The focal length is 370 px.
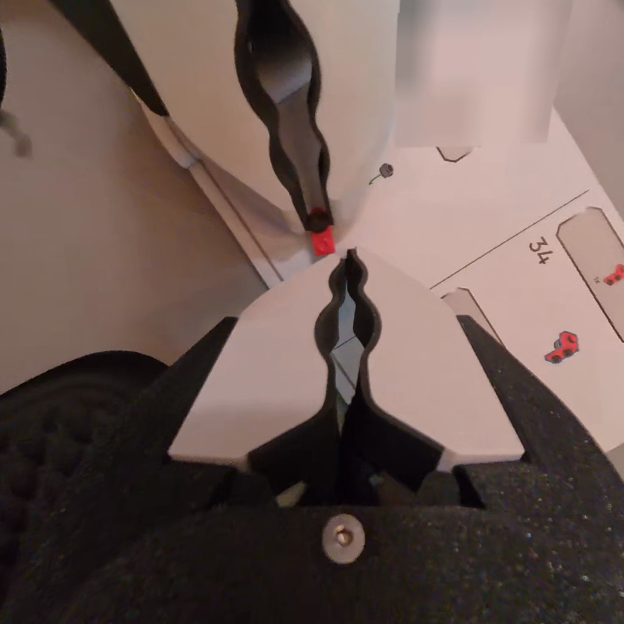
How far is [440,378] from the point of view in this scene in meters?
0.077

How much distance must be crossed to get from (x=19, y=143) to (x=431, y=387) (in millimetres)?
189

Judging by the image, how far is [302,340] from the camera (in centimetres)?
8.9

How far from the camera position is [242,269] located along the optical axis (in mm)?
155

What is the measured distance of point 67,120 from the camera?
0.156 m

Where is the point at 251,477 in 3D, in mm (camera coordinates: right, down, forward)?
(-9, 26, 64)

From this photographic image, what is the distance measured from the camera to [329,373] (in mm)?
81

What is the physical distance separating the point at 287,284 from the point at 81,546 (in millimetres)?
70

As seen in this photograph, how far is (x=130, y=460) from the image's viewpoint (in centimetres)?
6.9

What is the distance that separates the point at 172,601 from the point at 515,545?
44 mm

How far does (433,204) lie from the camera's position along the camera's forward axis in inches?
5.35

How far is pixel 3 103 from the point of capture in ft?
0.521

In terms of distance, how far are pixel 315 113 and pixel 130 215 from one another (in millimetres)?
100

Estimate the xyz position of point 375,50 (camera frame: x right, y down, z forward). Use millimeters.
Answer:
(16, -64, 83)

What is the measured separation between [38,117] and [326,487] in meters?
0.194

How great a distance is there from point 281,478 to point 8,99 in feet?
0.614

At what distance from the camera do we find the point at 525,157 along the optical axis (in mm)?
126

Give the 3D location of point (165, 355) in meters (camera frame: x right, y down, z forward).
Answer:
(-0.062, 0.017, 0.169)
